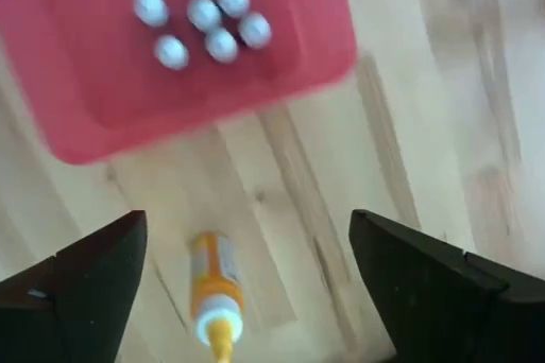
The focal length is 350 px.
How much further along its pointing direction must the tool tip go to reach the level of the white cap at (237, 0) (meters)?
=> 0.136 m.
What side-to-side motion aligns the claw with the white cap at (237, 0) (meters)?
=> Left: 0.004 m.
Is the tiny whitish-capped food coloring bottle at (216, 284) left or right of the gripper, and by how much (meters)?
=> Left: 0.017 m.
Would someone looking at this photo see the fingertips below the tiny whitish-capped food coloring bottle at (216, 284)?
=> No.
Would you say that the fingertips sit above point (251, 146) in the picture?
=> No.
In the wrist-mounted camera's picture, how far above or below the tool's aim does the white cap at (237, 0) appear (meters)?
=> Up: 0.080 m.
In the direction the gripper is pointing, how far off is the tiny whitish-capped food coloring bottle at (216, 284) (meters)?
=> 0.082 m.
